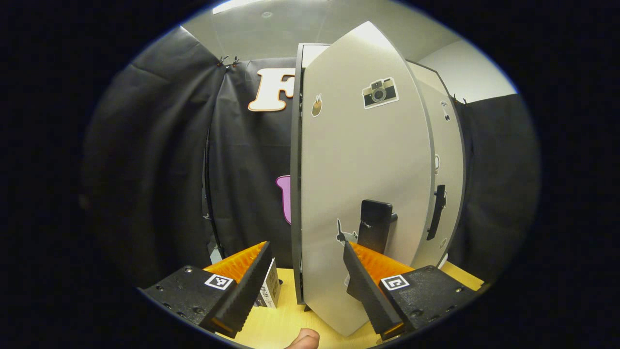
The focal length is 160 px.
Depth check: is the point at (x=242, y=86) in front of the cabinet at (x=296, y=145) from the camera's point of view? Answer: No
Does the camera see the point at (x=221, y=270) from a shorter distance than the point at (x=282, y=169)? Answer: Yes
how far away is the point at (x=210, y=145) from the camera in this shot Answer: 58.2 centimetres
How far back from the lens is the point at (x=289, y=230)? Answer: 67.1 centimetres
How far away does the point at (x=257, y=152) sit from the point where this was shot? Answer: 64.0 centimetres
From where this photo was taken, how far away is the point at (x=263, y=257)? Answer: 11.8 centimetres
